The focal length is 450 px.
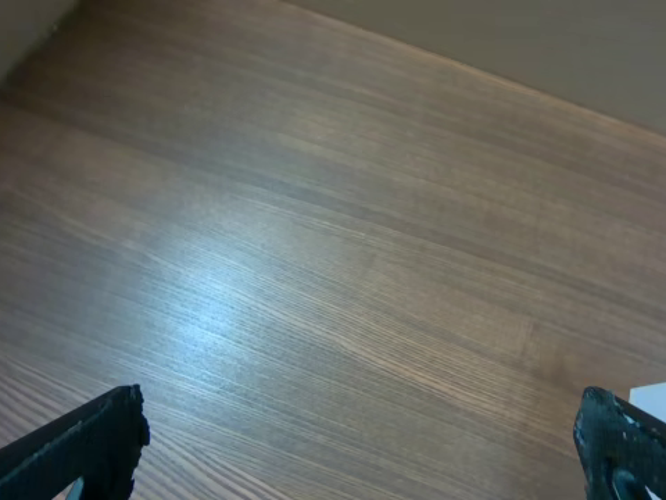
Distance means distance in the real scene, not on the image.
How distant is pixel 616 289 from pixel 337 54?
1.352 feet

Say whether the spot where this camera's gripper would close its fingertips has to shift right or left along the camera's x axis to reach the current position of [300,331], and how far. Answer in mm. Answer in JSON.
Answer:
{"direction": "left", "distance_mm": 35}

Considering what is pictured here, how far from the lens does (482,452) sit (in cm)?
37.3

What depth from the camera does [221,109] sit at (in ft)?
1.707

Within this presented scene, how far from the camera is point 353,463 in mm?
371

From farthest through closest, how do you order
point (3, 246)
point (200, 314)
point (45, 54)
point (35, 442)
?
1. point (45, 54)
2. point (3, 246)
3. point (200, 314)
4. point (35, 442)

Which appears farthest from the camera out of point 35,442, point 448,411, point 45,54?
point 45,54

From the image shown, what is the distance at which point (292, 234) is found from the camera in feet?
1.498

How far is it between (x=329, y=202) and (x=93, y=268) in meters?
0.236

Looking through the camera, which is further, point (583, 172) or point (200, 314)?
point (583, 172)

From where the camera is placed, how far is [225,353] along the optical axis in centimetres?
41.0

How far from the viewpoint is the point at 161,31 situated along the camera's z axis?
569mm

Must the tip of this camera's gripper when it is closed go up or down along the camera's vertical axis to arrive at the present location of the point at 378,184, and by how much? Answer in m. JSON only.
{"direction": "up", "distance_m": 0.104}

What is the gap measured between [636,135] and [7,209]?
689mm

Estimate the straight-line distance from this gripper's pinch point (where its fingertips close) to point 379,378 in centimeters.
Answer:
31.6

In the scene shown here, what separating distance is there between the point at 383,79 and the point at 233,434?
1.363ft

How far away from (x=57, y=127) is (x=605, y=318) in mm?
607

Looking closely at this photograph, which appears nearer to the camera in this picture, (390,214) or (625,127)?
(390,214)

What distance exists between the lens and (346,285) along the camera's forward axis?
1.423 feet

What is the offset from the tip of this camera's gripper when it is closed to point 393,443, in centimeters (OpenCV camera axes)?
(4.6, 13.0, 28.2)

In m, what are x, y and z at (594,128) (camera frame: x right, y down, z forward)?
(0.308, -0.143, 0.507)

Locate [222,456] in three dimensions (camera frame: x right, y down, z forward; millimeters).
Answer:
(-90, 170, 376)

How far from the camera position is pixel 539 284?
17.00 inches

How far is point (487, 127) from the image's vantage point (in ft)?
1.669

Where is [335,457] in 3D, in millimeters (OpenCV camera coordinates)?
(2, 173, 374)

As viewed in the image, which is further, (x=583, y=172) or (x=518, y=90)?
(x=518, y=90)

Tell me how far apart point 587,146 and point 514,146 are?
87 millimetres
